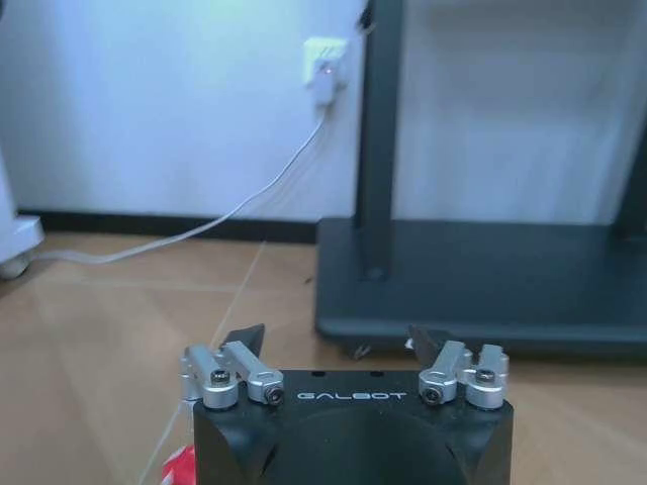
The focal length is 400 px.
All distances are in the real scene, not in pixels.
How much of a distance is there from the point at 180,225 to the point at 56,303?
31.9cm

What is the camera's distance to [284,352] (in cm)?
55.1

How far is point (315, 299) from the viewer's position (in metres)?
0.52

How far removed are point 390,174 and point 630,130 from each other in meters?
0.59

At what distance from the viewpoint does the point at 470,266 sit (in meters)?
0.62

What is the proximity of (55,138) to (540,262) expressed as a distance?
3.250 ft

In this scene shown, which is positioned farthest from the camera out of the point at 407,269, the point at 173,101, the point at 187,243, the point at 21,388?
the point at 187,243

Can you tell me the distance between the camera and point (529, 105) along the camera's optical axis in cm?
77.7

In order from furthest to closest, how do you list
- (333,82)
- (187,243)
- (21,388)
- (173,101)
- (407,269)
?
(187,243) > (173,101) > (333,82) > (407,269) > (21,388)

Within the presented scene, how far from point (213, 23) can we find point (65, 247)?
1.881 feet

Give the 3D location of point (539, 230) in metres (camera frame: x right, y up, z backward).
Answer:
(0.437, 0.033, -0.787)

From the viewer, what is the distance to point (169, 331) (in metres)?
0.59

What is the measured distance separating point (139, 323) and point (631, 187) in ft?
2.95

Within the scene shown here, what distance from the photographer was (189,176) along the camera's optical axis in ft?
2.85

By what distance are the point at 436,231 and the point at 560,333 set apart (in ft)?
1.10

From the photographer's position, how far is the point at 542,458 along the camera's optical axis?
0.40 meters

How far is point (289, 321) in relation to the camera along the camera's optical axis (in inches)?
24.58

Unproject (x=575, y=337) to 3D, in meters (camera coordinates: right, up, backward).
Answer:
(0.299, -0.106, -0.461)

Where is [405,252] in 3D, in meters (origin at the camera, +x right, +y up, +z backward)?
(0.145, -0.008, -0.669)

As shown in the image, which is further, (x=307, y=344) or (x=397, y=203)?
(x=397, y=203)

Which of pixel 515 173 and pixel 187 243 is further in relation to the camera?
pixel 187 243

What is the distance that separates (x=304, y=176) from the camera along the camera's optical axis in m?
0.86

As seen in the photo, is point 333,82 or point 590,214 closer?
point 333,82
